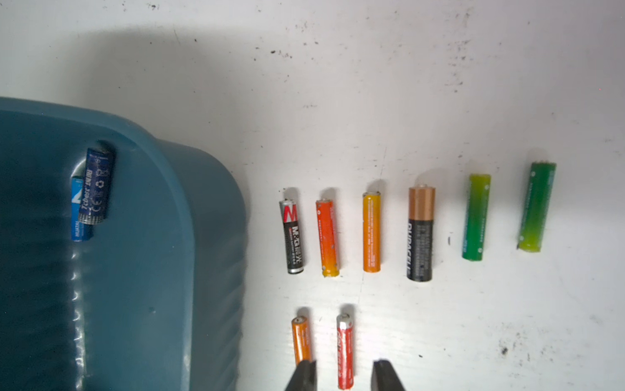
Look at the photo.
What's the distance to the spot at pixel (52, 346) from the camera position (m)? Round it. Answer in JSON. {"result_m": 0.22}
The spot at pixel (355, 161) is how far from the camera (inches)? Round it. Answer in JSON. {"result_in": 6}
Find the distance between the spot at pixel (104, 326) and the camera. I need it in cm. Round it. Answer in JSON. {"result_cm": 22}
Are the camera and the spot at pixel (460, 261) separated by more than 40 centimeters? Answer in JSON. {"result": false}
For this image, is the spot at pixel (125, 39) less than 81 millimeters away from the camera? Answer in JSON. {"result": false}
